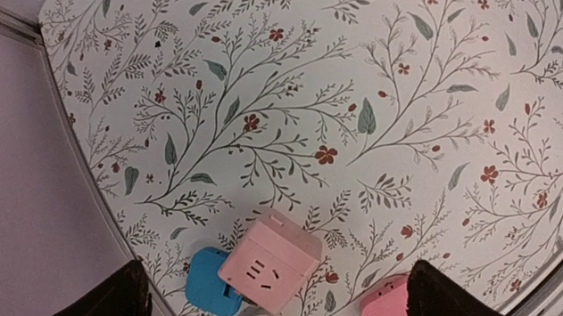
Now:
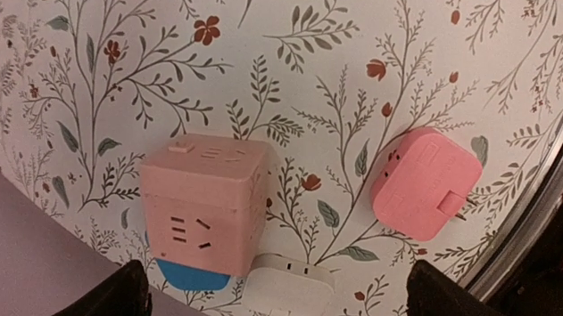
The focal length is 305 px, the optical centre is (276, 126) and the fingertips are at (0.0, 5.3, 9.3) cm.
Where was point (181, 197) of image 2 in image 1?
[273, 252]
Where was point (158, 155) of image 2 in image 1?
[265, 218]
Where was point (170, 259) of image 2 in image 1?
[232, 284]
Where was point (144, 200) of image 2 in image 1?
[244, 241]
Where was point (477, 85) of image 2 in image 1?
[457, 266]
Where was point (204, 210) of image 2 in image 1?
[282, 267]
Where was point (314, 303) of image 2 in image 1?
out of view
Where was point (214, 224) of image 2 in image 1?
[282, 278]
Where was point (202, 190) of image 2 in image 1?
[290, 255]
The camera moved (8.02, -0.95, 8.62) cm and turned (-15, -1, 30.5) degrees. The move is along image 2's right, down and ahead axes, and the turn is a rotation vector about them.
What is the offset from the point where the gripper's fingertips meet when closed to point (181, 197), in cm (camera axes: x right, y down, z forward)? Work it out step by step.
In image 1: (273, 252)
Lens distortion: too large to triangulate
Estimated depth ~ 14.0 cm
Right of the camera ~ -4.6 cm
Down from the camera ~ 3.4 cm
Offset = (right, down, depth) - fingertips = (-4.6, 3.4, 14.0) - (0.0, 5.3, 9.3) = (-4.6, -1.9, 4.7) cm
Is that point where the fingertips would close? no
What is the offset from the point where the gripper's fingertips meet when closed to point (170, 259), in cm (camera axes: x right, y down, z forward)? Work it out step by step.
In image 1: (232, 284)
Lens distortion: too large to triangulate
Estimated depth ~ 15.2 cm
Right of the camera ~ -5.9 cm
Down from the camera ~ 7.4 cm
Offset = (right, down, depth) - fingertips = (-5.9, 7.4, 15.2) - (0.0, 5.3, 9.3) = (-5.9, 2.1, 5.9) cm
Is that point where the fingertips would close? no
